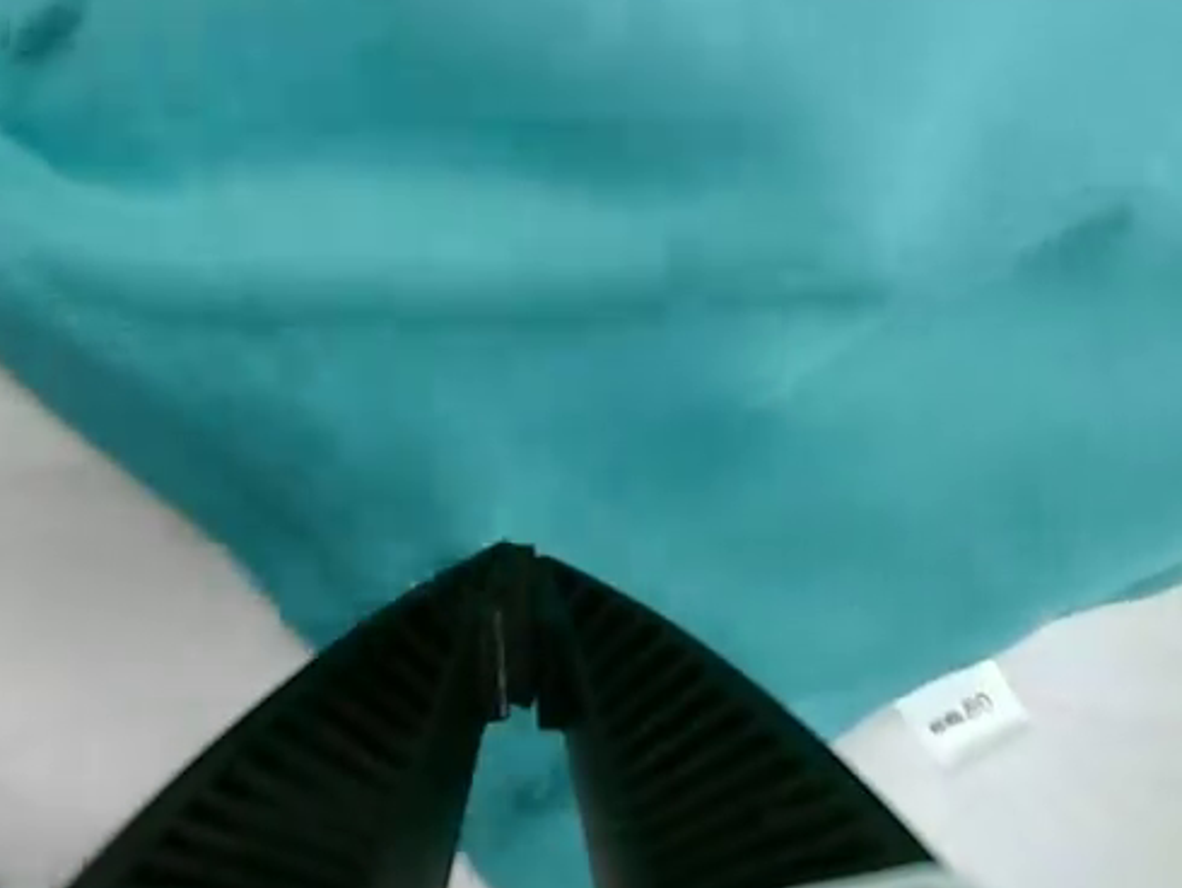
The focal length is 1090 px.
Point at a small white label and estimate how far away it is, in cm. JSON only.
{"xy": [963, 710], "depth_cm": 16.7}
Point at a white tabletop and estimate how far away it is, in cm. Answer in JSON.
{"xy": [8, 551], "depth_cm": 15.2}
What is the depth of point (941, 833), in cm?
17.8
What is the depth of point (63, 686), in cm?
16.2
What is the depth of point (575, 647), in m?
0.11
